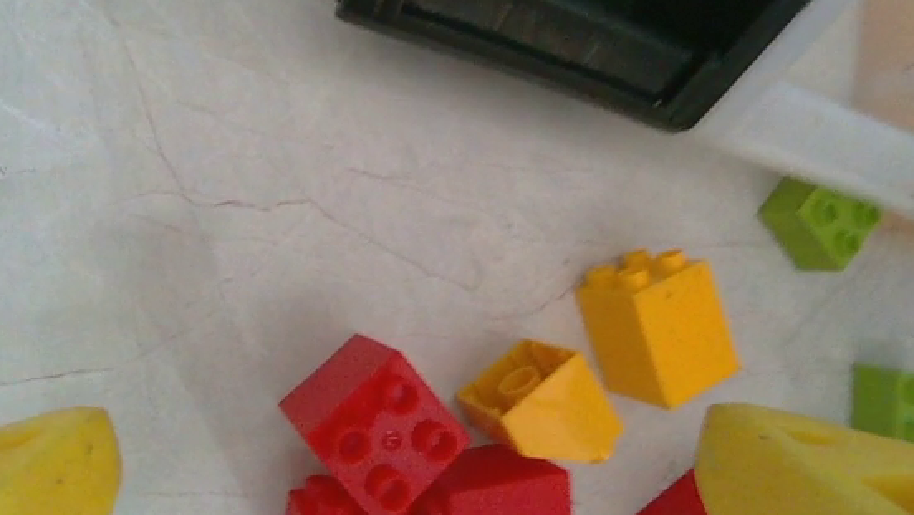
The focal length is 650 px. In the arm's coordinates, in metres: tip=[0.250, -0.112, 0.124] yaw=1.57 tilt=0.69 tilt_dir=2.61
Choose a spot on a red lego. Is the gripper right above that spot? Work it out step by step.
Red lego: at (365, 411)
Where the gripper would land: (266, 359)
Error right in the picture: about 0.018 m
Error up in the picture: about -0.010 m
Picture right, in the arm's axes = (cos(yaw), sin(yaw)) = (cos(1.57), sin(1.57)) = (0.001, 1.000)
Picture up, in the arm's axes = (-sin(yaw), cos(yaw)) = (-1.000, 0.001)
Move = error right * picture right + error up * picture up = 0.018 * (0.001, 1.000) + (-0.010) * (-1.000, 0.001) = (0.010, 0.018) m
Target = tip + move = (0.250, -0.112) + (0.010, 0.018) = (0.260, -0.094) m
Distance to move = sqrt(0.010^2 + 0.018^2) = 0.021 m
Lined up (within 0.02 m)? 0.021 >= 0.02, so no
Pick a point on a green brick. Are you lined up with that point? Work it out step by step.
Green brick: at (820, 226)
Where the gripper would land: (266, 359)
Error right in the picture: about 0.201 m
Error up in the picture: about 0.040 m
Picture right, in the arm's axes = (cos(yaw), sin(yaw)) = (cos(1.57), sin(1.57)) = (0.001, 1.000)
Picture up, in the arm's axes = (-sin(yaw), cos(yaw)) = (-1.000, 0.001)
Move = error right * picture right + error up * picture up = 0.201 * (0.001, 1.000) + 0.040 * (-1.000, 0.001) = (-0.040, 0.201) m
Target = tip + move = (0.250, -0.112) + (-0.040, 0.201) = (0.210, 0.089) m
Distance to move = sqrt((-0.040)^2 + 0.201^2) = 0.205 m
Lined up (within 0.02 m)? 0.205 >= 0.02, so no
